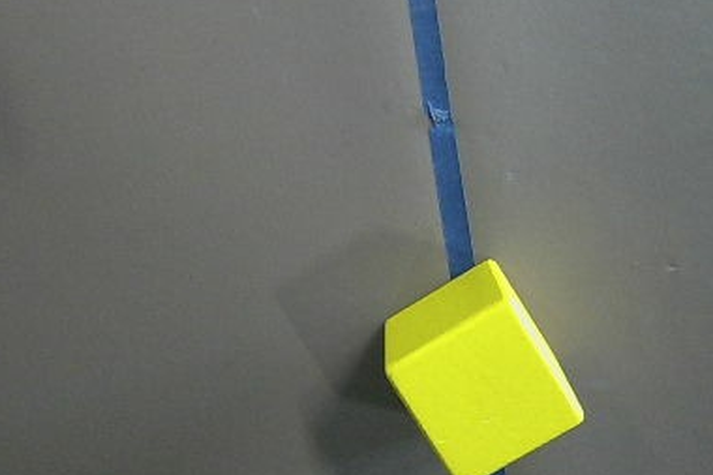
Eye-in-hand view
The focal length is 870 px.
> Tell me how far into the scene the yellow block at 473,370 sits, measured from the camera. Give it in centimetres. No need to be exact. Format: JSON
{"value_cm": 29}
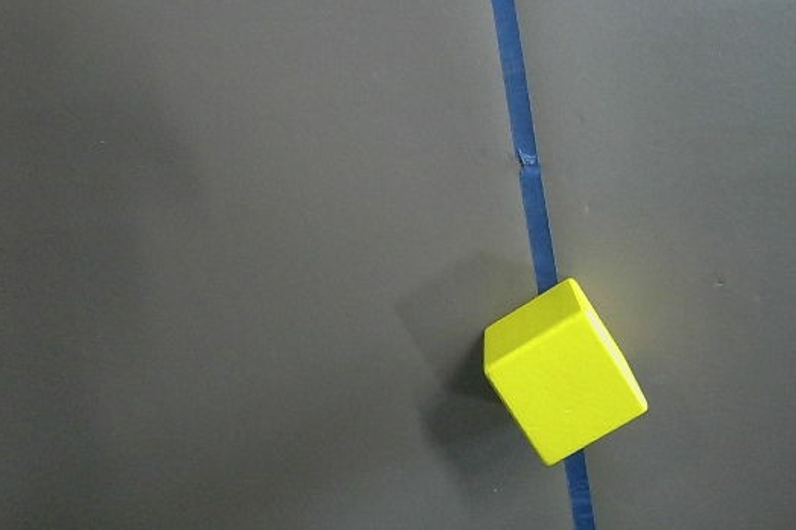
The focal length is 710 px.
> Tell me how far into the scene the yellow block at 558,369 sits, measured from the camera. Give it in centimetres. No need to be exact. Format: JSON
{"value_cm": 28}
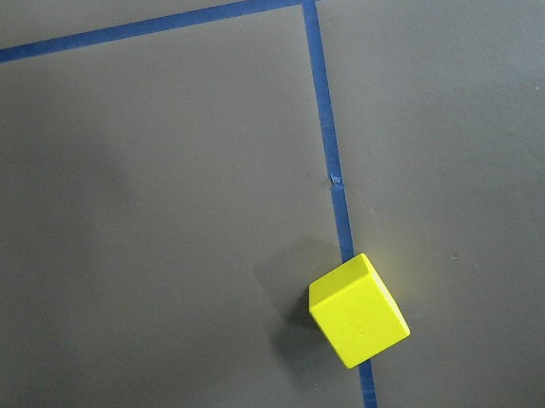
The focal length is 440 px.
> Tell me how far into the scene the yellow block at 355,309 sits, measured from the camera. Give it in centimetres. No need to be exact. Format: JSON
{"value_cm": 28}
